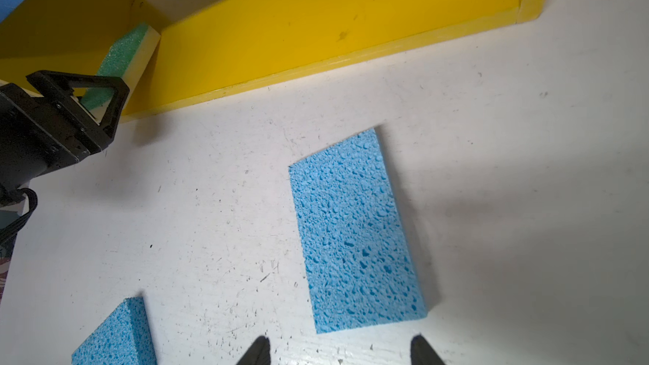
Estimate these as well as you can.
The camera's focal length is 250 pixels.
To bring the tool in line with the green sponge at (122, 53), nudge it left.
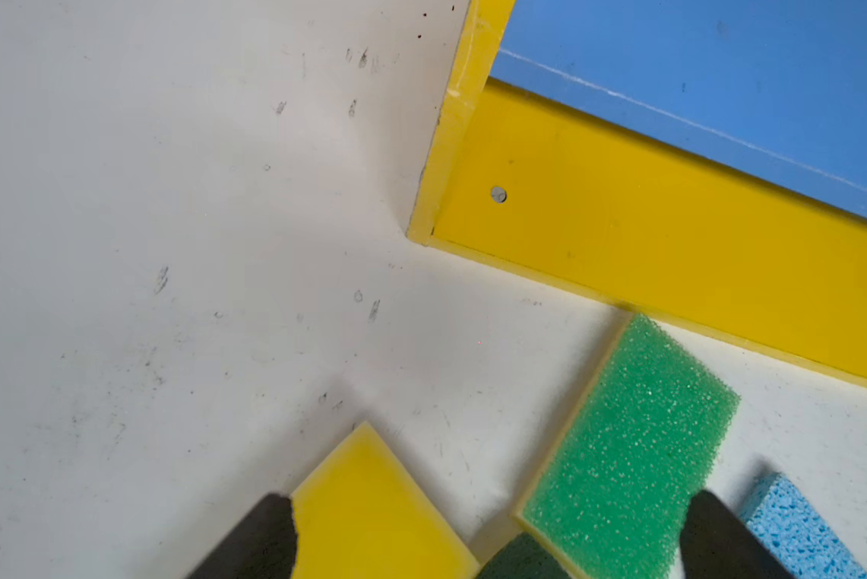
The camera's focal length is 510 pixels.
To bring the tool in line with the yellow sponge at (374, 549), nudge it left.
